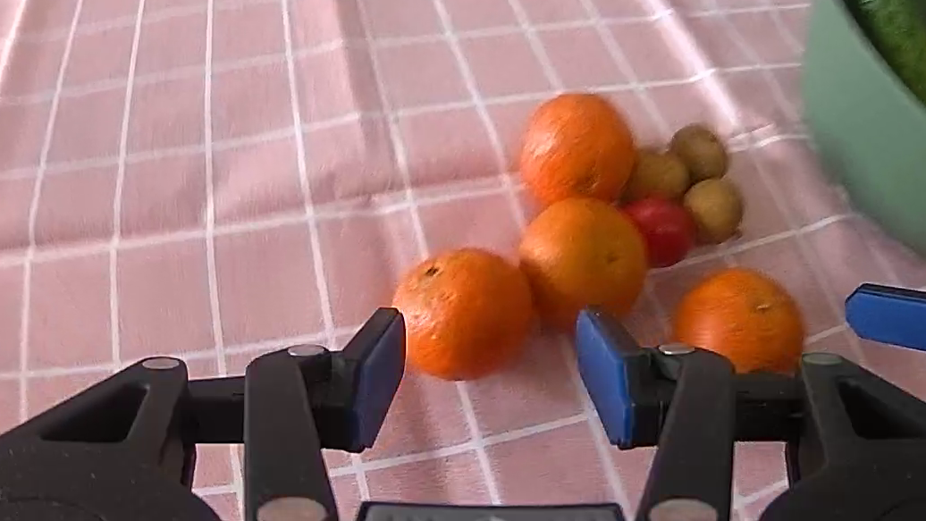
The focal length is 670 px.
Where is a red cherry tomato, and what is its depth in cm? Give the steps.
Location: (668, 228)
Edge pixels: (648, 197), (680, 258)
Apparent span = √((680 - 648)² + (258 - 197)²) = 69 px
True span ≈ 2.5 cm
Distance from the camera = focal length · true span / apparent span = 670 · 2.5 / 69 = 24.3 cm
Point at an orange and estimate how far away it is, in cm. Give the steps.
Location: (584, 256)
Edge pixels: (527, 278), (642, 242)
Apparent span = √((642 - 527)² + (278 - 242)²) = 121 px
True span ≈ 4.0 cm
Distance from the camera = focal length · true span / apparent span = 670 · 4.0 / 121 = 22.1 cm
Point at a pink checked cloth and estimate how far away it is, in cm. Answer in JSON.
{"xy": [92, 119], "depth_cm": 25.4}
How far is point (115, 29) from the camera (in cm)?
29.1
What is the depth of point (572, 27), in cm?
32.7
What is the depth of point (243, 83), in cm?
27.7
